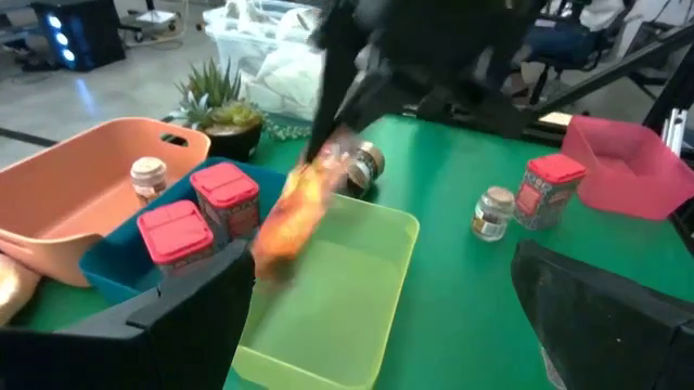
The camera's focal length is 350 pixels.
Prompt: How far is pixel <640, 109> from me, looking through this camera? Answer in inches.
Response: 122.0 in

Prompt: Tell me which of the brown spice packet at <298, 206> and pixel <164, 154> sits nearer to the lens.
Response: The brown spice packet at <298, 206>

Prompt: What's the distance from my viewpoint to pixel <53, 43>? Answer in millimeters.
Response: 2936 mm

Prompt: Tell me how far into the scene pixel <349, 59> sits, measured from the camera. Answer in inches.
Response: 7.1 in

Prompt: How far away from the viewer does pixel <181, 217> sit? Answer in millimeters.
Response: 301 mm

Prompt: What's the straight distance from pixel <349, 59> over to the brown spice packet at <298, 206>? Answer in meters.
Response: 0.086 m

